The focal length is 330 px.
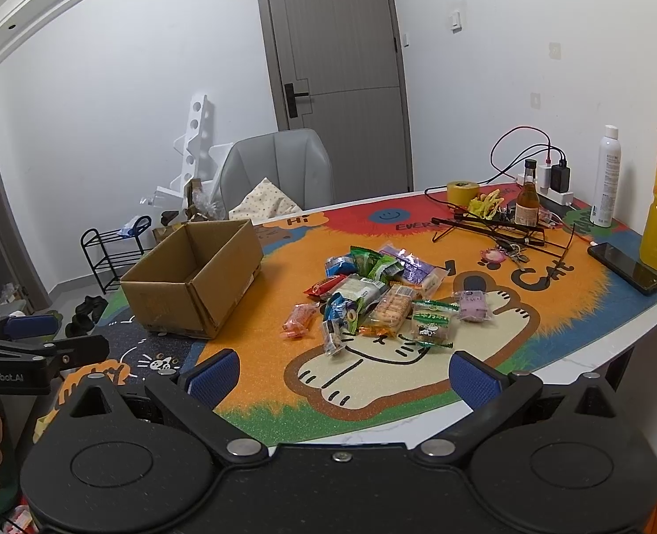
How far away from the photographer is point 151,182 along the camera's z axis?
2.103m

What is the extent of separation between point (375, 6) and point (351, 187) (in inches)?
53.30

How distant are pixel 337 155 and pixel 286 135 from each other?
916 millimetres

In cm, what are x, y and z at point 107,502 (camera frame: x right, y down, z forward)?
(-3.6, 3.7, 3.4)

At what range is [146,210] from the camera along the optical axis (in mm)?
2152

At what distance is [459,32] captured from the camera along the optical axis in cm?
113.3

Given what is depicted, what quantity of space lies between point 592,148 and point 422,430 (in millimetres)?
874

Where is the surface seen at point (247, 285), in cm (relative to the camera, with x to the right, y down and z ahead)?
(-13.8, 3.1, 55.1)

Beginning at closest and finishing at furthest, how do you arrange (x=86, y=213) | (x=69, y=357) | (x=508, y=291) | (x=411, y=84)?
(x=69, y=357) → (x=508, y=291) → (x=411, y=84) → (x=86, y=213)

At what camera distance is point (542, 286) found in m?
0.446

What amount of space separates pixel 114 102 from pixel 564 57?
254.5 centimetres

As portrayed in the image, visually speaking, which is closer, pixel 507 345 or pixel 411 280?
pixel 507 345

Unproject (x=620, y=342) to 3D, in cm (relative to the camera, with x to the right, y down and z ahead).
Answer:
(39.7, 10.1, 31.0)

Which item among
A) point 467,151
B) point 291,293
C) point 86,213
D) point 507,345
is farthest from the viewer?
point 86,213

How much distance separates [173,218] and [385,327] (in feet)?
6.503

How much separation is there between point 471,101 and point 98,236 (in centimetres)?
269.7

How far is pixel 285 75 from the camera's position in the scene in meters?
1.914

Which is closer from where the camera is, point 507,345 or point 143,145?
point 507,345

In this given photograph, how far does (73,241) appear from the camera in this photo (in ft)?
7.239

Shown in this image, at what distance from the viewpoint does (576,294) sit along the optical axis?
1.349ft

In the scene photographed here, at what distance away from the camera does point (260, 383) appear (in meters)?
0.379

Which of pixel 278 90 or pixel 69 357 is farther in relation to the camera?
pixel 278 90

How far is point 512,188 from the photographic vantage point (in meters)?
0.842
